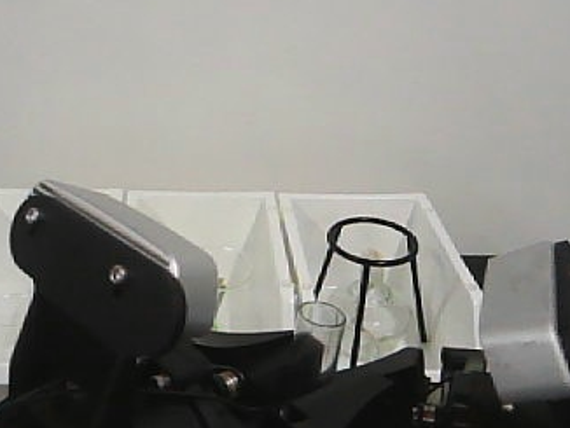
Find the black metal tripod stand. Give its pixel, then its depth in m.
(333, 243), 0.899 m
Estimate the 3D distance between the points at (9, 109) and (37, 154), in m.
0.060
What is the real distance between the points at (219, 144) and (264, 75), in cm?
9.1
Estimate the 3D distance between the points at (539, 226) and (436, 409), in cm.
74.7
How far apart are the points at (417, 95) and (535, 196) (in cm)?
19.4
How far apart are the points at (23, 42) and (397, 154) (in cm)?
42.0
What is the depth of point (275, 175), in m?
0.960
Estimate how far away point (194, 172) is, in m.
0.960
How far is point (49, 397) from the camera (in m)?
0.256
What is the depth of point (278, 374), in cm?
32.9
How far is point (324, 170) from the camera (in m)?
0.954
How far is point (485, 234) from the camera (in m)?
0.990
